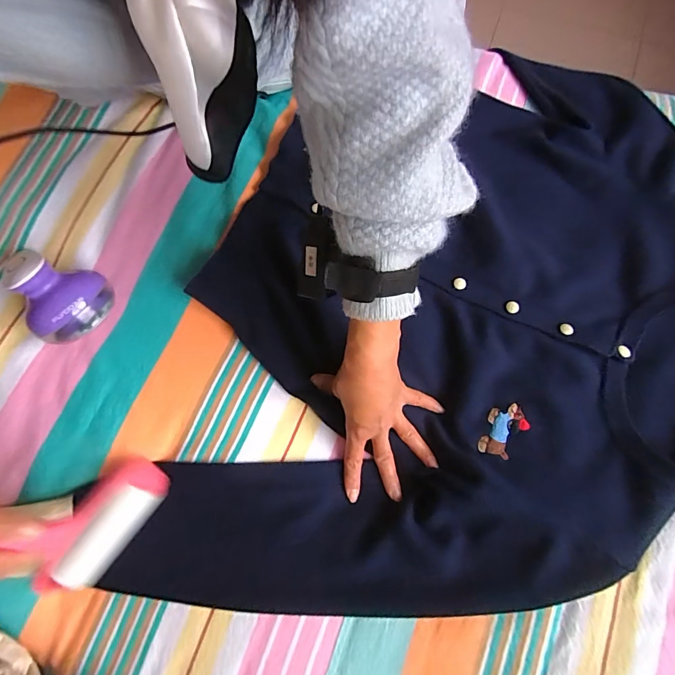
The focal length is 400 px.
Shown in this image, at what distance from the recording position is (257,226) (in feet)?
1.462

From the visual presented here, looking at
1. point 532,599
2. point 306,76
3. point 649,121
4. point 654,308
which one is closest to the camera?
point 306,76

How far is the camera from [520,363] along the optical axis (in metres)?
0.410

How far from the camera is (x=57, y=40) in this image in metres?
0.201

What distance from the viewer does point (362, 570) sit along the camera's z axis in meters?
0.392

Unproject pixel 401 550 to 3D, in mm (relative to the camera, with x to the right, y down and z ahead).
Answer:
(63, 202, 393)

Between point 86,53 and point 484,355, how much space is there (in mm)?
396

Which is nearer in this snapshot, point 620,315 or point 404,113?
point 404,113

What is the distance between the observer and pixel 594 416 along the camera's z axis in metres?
0.396

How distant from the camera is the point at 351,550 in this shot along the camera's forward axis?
40.0 centimetres

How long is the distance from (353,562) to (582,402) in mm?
277

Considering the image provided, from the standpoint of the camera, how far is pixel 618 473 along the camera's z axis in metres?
0.380

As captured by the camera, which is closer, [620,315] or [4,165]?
[620,315]

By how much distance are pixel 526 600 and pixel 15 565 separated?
16.16 inches

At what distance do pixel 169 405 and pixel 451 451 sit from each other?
29.1cm

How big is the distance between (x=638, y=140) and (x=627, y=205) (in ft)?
0.255

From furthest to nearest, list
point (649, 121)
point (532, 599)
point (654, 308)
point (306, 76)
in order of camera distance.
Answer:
point (649, 121), point (654, 308), point (532, 599), point (306, 76)

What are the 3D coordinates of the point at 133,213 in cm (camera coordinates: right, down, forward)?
(-23.5, -14.6, 47.3)

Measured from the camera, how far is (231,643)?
0.387 m

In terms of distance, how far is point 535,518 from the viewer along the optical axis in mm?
374

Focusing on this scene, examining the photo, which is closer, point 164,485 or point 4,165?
point 164,485

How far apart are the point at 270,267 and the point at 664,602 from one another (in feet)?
1.629

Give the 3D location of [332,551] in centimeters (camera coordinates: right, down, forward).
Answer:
(-0.3, 20.4, 40.1)
